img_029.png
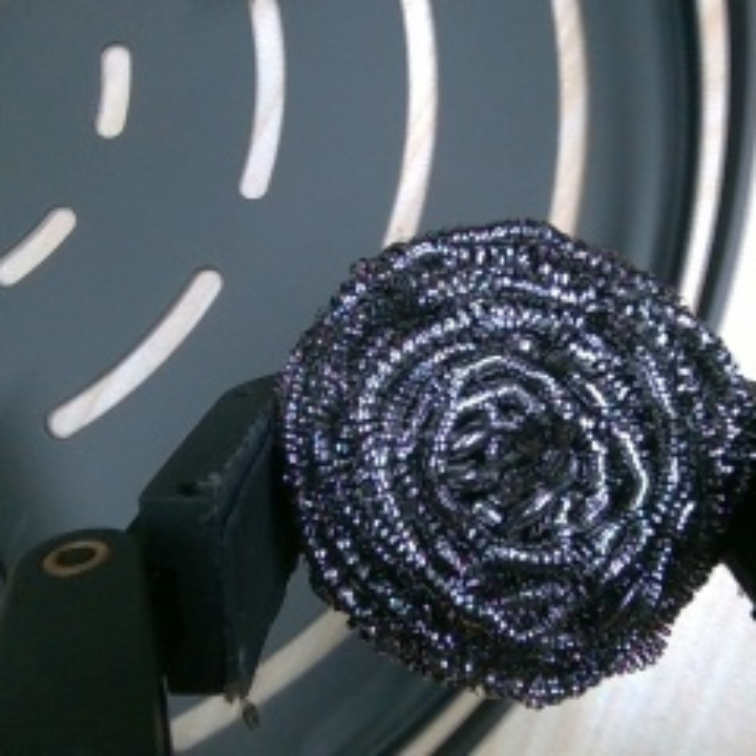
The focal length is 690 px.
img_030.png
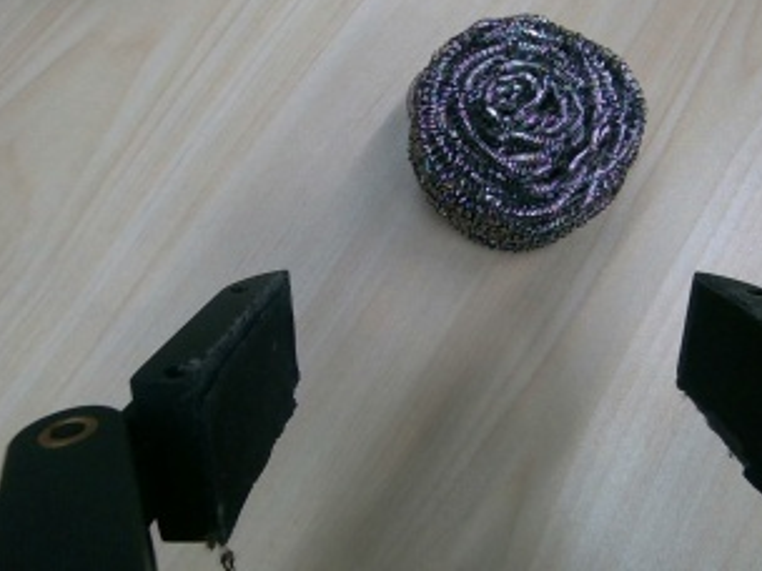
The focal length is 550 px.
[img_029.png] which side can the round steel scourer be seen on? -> right
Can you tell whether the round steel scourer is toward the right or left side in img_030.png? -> right
